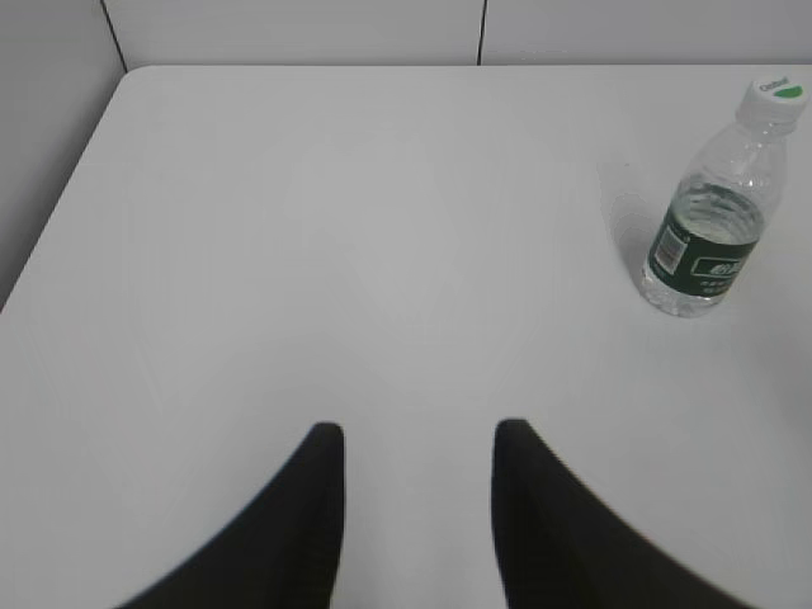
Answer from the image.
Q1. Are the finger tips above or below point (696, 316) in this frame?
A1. below

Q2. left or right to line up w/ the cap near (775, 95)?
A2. right

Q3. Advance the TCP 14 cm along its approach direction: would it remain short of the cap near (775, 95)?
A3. yes

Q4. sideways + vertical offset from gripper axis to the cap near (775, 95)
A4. 20.2 cm to the right and 4.5 cm up

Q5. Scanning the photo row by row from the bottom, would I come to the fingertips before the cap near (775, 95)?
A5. yes

